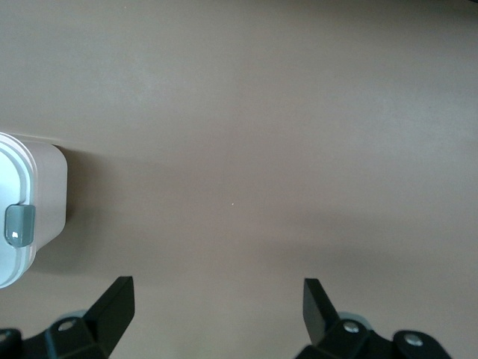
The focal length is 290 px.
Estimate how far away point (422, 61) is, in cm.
55.2
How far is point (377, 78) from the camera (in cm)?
55.6
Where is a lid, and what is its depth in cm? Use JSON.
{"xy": [17, 209], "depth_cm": 43.5}
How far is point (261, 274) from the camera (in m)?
0.618
